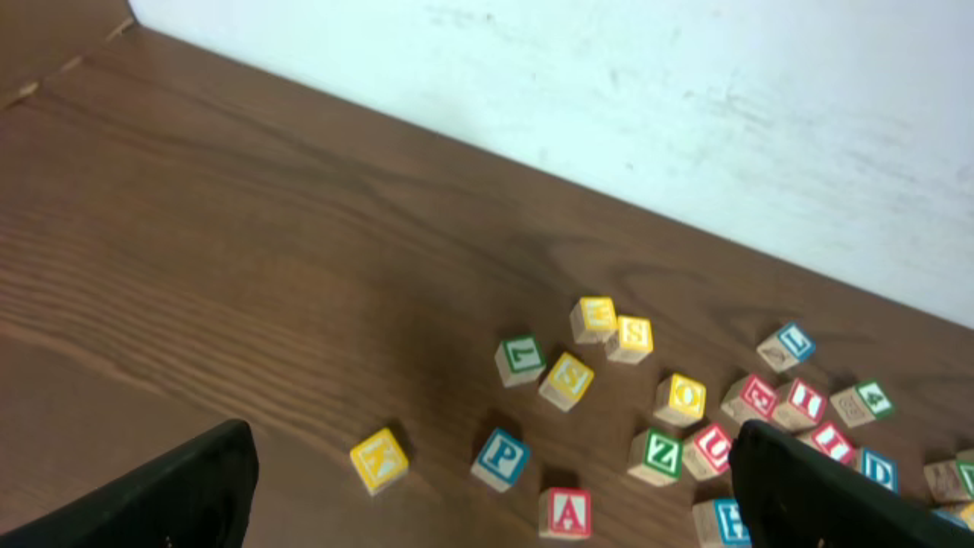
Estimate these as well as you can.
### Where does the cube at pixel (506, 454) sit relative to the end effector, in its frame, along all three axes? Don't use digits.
one centimetre right / twenty centimetres down / nineteen centimetres forward

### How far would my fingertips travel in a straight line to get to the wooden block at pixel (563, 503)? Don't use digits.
twenty-eight centimetres

